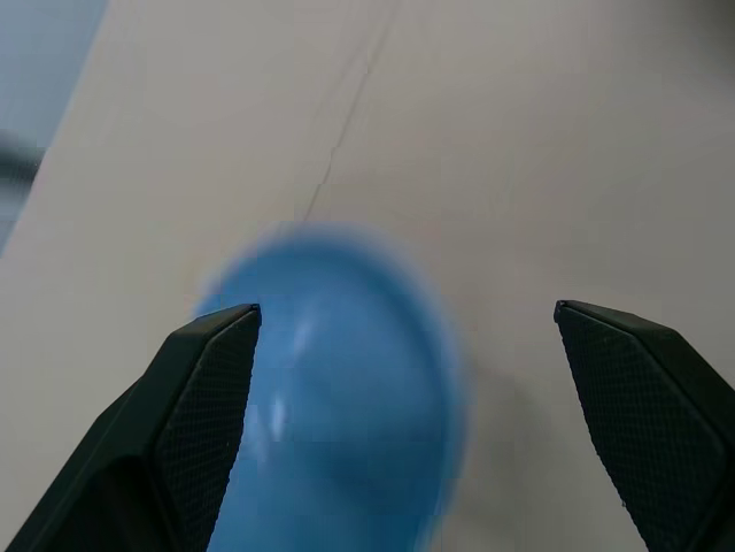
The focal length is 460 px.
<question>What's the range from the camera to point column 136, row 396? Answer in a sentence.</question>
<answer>It's 64mm away.</answer>
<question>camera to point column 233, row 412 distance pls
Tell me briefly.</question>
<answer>Somewhere near 83mm.</answer>
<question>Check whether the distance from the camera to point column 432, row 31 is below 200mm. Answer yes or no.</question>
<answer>No</answer>
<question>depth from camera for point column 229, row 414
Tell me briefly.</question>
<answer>Estimated at 81mm.</answer>
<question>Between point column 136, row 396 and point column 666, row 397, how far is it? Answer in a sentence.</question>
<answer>I'd say 78mm.</answer>
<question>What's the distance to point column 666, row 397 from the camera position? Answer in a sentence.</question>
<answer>It's about 67mm away.</answer>
